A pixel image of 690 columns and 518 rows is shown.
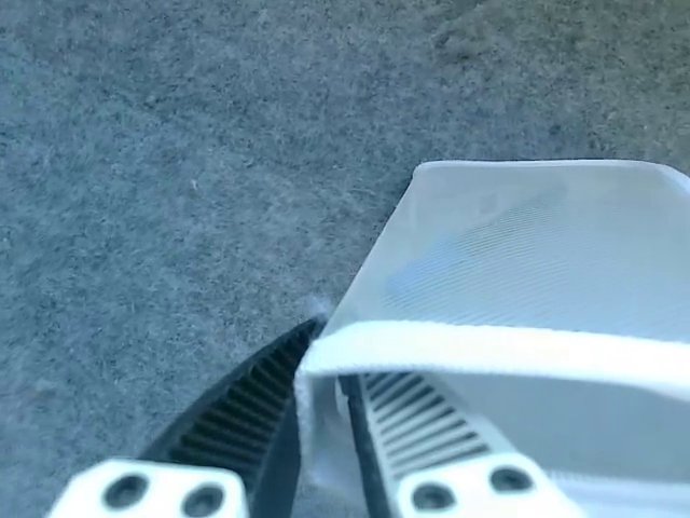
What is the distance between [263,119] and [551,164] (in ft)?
0.669

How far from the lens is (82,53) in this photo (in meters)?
0.351

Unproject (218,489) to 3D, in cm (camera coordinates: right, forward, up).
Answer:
(-1.8, 7.1, -3.4)

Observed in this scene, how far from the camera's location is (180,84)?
352mm

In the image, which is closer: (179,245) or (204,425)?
(204,425)

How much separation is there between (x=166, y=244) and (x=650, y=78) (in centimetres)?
35.7

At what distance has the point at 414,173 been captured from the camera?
0.342 m

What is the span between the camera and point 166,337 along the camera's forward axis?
13.04 inches

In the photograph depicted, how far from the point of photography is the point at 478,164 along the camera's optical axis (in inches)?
13.33

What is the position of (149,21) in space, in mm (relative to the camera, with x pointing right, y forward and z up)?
(-141, 354, 171)

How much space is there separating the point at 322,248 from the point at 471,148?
12.5cm

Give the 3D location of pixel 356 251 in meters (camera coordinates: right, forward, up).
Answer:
(0.009, 0.337, 0.004)

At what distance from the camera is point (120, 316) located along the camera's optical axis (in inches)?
13.13

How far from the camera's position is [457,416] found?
0.087 metres

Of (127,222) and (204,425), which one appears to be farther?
(127,222)

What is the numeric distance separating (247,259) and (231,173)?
0.063 metres

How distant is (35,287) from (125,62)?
0.170 metres

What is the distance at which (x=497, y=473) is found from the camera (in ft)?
0.241

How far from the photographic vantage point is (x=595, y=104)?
34.0 cm

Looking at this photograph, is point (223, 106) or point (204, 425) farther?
point (223, 106)

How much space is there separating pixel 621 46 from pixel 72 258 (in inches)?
16.14
